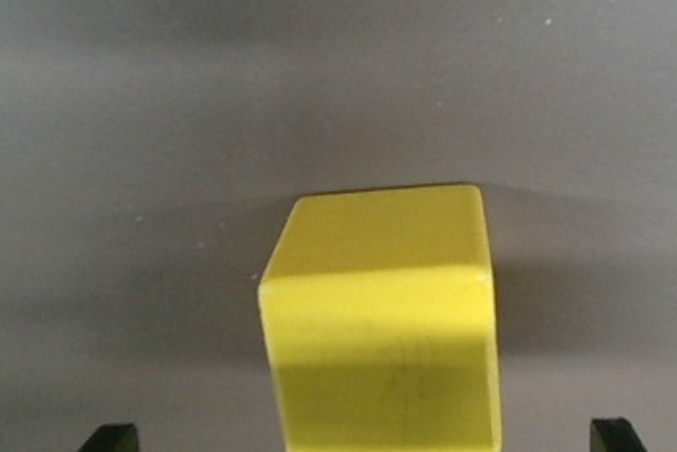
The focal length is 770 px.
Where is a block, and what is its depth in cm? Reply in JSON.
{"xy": [376, 289], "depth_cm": 16.4}
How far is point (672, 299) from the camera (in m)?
0.21
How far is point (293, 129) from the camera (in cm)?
20.2
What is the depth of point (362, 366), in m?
0.17
